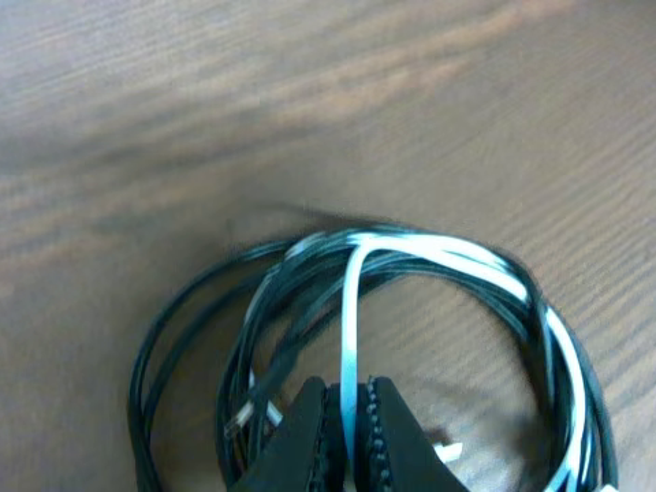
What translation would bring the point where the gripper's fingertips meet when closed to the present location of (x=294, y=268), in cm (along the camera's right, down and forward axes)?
(-1.7, -2.5, 8.2)

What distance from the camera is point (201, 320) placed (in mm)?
175

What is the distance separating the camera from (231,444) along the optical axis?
155mm

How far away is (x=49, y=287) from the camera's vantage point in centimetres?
17.7

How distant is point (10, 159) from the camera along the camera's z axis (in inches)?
7.72

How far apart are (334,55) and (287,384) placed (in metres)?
0.16

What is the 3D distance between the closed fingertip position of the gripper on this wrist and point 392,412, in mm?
21

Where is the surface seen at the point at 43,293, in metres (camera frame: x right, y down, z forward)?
(-0.110, 0.018, 0.176)

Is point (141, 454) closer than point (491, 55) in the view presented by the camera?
Yes

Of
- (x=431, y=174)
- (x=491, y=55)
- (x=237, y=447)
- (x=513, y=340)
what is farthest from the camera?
(x=491, y=55)

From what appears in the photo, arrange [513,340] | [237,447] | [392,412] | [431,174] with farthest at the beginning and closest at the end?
[431,174]
[513,340]
[237,447]
[392,412]

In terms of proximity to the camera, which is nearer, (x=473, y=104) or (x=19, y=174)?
(x=19, y=174)

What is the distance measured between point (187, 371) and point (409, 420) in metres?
0.12

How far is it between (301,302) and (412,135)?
97 mm

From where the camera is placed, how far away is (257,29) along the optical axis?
22.9 cm

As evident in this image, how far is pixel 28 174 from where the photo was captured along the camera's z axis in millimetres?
194

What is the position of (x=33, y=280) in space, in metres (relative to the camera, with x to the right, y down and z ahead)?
(-0.115, 0.014, 0.178)

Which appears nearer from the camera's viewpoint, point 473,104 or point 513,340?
point 513,340

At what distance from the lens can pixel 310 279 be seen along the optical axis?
17.8 cm

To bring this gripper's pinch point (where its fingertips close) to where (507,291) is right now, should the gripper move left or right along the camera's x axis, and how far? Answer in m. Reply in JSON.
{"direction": "right", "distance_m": 0.069}

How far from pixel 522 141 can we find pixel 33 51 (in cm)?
24.0

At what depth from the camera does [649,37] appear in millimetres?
243

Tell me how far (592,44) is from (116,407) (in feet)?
0.96

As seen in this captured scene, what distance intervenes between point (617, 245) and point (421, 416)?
12.0 cm

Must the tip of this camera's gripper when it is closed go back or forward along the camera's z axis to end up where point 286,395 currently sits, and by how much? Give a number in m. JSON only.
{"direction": "forward", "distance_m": 0.069}

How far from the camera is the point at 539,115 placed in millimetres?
219

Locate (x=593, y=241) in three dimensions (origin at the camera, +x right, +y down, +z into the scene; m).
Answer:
(0.121, -0.002, 0.195)
